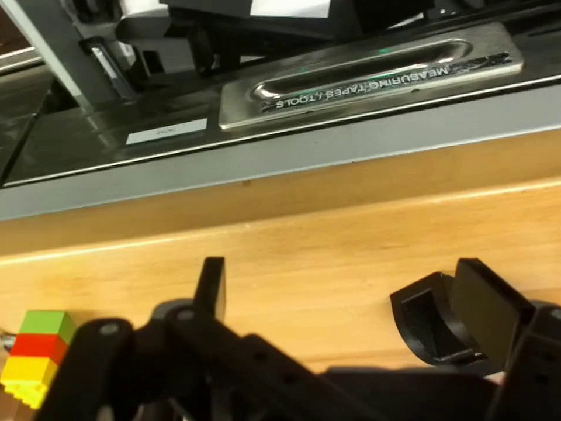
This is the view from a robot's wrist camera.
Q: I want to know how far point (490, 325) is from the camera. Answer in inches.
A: Roughly 5.5 inches from the viewpoint.
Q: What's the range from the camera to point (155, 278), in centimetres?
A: The camera is 29.8 centimetres from point (155, 278).
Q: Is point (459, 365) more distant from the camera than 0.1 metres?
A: Yes
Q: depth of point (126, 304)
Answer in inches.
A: Looks like 13.0 inches.
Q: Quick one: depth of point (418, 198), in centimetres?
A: Roughly 23.7 centimetres from the viewpoint.
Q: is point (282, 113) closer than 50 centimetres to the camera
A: Yes
